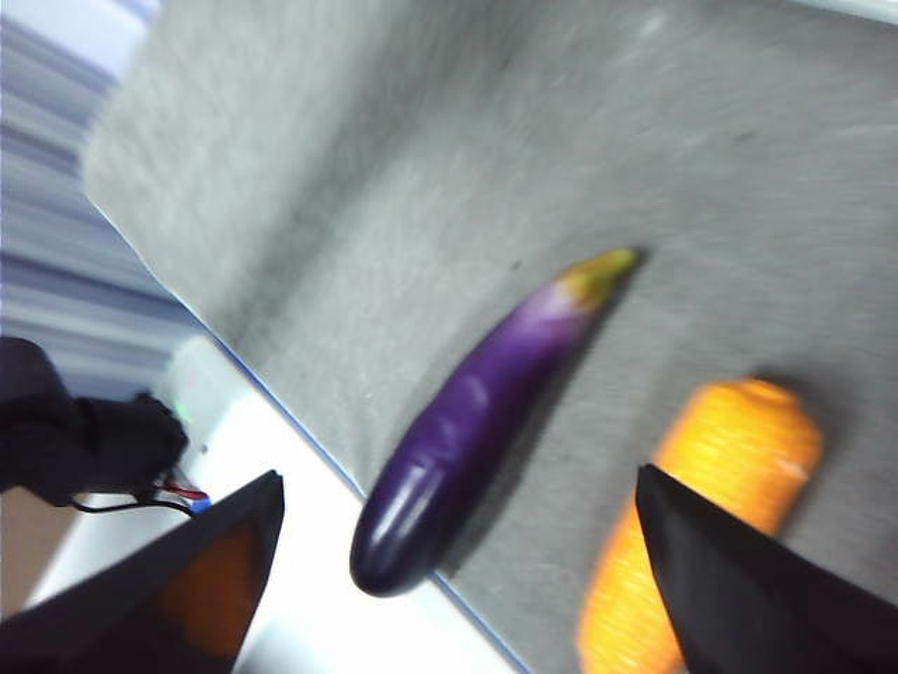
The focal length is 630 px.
Q: Length of the eggplant?
A. 0.18 meters
B. 0.39 meters
C. 0.09 meters
A: A.
Q: Between the corn cob @ [740, 457] and the eggplant @ [477, 428], how far is it?
A. 0.21 meters
B. 0.40 meters
C. 0.06 meters
D. 0.11 meters
A: D.
Q: In this image, is the eggplant narrower than 0.02 meters?
A. No
B. Yes
A: A.
Q: Compare the depth of the eggplant and the corn cob. Which is farther?
A. the eggplant
B. the corn cob
A: A.
